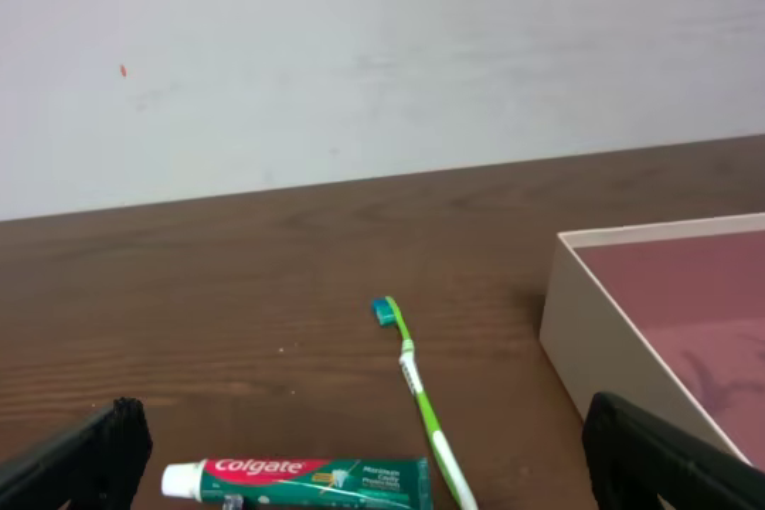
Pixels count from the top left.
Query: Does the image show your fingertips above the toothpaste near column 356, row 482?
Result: Yes
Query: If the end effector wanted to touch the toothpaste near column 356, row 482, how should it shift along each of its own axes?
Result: 1 mm to the right, then 143 mm down, then 95 mm forward
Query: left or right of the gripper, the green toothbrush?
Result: Right
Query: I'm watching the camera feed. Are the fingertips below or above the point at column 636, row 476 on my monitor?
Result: Above
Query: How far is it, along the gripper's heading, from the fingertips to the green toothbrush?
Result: 247 mm
